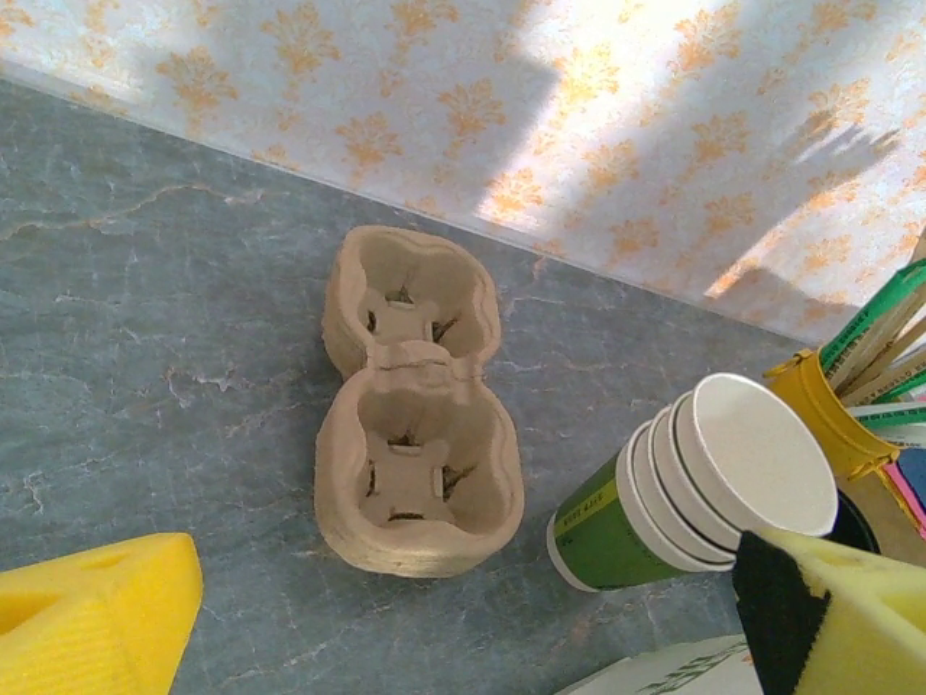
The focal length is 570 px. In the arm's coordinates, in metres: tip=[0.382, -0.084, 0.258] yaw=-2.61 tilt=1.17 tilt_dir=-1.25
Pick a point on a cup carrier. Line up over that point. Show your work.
Cup carrier: at (417, 465)
Going straight down, the gripper lands: below the picture
Gap right in the picture: about 0.067 m
Gap up in the picture: about 0.124 m
Picture right, in the arm's axes = (cos(yaw), sin(yaw)) = (cos(-2.61), sin(-2.61)) = (-0.862, -0.507)
Picture up, in the arm's axes = (-sin(yaw), cos(yaw)) = (0.507, -0.862)
Move = gap right * picture right + gap up * picture up = 0.067 * (-0.862, -0.507) + 0.124 * (0.507, -0.862) = (0.005, -0.141) m
Goal = tip + move = (0.382, -0.084) + (0.005, -0.141) = (0.387, -0.225) m
Distance to move = sqrt(0.005^2 + (-0.141)^2) = 0.141 m
Lined up before moving (within 0.02 m)? 0.141 >= 0.02, so no
